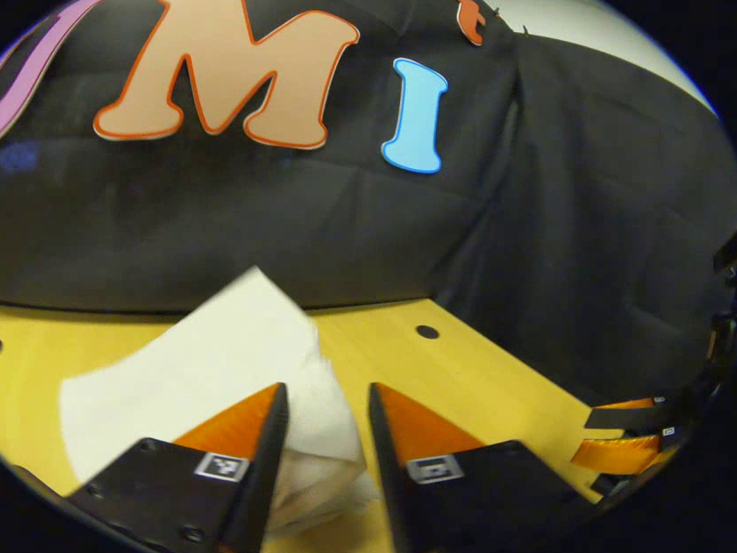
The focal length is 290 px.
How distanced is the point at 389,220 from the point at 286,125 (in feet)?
0.845

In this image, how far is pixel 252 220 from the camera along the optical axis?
1.201 feet

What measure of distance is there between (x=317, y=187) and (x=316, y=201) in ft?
0.082

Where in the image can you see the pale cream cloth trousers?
(191,367)

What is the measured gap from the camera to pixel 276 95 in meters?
0.283

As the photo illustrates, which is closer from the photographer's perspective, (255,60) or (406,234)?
(255,60)

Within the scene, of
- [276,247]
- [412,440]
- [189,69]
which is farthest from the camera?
[276,247]

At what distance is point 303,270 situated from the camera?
0.456 m

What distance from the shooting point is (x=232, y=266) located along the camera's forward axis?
0.384 metres

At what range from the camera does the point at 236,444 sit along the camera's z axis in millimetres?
70

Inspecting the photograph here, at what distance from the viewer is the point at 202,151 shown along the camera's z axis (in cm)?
27.4

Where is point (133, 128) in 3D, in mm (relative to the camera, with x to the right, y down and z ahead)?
(-267, -197, 200)

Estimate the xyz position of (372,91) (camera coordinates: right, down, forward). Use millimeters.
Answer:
(16, -324, 353)

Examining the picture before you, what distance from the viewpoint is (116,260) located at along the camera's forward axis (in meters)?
0.277

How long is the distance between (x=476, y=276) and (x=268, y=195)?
59.2 centimetres

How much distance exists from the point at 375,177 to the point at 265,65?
265 millimetres

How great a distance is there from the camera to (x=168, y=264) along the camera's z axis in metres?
0.326

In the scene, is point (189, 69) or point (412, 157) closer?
point (189, 69)
